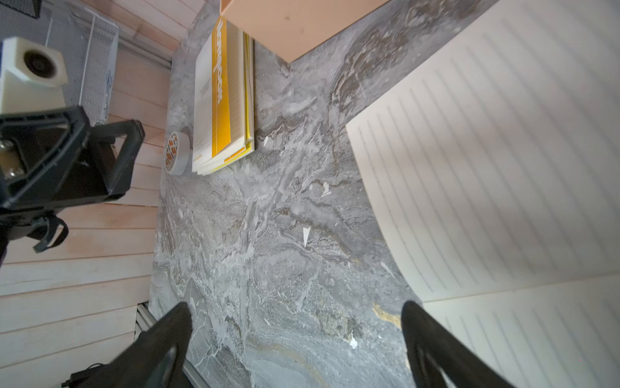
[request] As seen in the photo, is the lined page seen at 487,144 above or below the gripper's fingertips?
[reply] above
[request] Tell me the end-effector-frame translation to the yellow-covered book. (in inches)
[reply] 4.4 in left / 4.2 in up / 12.0 in forward
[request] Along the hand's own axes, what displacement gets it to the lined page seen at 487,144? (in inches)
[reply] 4.6 in right / 2.1 in up / 2.8 in forward
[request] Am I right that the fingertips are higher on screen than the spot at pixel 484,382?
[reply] yes
